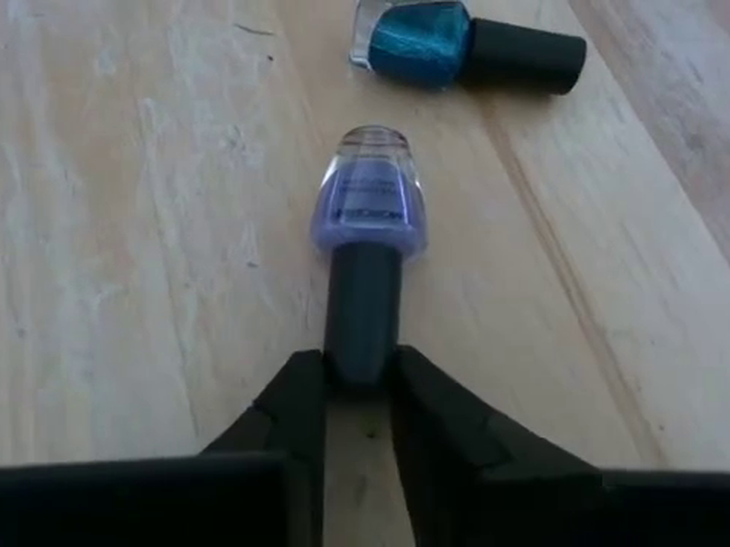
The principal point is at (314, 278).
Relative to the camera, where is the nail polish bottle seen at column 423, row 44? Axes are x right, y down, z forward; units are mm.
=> 28, -60, 125
